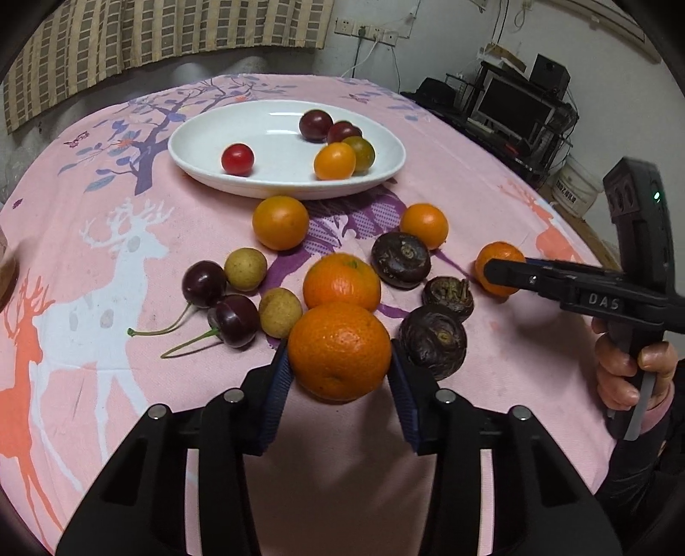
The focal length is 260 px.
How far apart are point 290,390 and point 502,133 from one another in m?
1.641

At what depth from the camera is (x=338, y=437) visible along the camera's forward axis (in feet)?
0.366

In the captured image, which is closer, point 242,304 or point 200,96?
point 242,304

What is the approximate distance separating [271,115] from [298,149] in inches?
4.19

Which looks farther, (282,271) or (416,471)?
(282,271)

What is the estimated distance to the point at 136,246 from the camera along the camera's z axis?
15.6 cm

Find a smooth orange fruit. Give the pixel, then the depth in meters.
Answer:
(281,223), 0.160 meters

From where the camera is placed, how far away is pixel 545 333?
0.171 meters

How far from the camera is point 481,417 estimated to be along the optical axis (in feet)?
0.223

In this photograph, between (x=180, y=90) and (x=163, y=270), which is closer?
(x=163, y=270)

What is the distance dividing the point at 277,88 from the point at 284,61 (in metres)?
0.633

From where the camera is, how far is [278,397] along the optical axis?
0.288 ft

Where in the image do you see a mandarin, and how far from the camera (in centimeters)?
(339, 352), 9.8 centimeters

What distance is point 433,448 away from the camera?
0.061 meters

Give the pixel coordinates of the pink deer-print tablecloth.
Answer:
[107,265]

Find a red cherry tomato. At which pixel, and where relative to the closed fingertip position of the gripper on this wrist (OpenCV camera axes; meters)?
[238,159], offset (-0.087, -0.140, 0.068)

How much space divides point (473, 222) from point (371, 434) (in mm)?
232

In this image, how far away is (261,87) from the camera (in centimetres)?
44.3

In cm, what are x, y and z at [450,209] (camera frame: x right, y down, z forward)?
(11.8, -7.7, 25.6)

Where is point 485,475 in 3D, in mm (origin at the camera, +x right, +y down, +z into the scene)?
(83, 110, 101)

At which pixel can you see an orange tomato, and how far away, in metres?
(334, 161), 0.207 metres

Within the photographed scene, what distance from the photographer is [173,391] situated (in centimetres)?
10.8

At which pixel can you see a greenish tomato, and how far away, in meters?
(362,152), 0.228 meters
